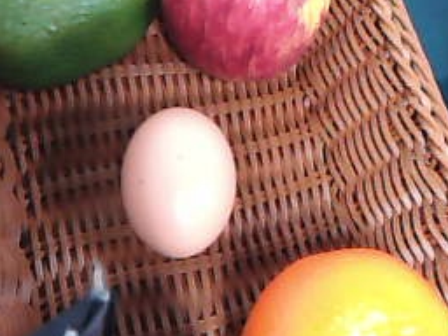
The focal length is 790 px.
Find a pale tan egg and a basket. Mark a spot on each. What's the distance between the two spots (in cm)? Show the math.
Pale tan egg: at (179, 168), depth ≈ 29.0 cm
Basket: at (350, 156), depth ≈ 33.9 cm
Offset in the image plane ≈ 6.6 cm
Depth offset = 33.9 - 29.0 = 4.9 cm
Straight-line distance = √(offset in the image plane² + depth offset²) = √(6.6² + 4.9²) = 8.2 cm
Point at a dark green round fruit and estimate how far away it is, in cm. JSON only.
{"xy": [67, 2], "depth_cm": 29.8}
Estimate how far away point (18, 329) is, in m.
0.277
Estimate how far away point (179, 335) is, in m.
0.302
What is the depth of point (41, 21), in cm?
29.4
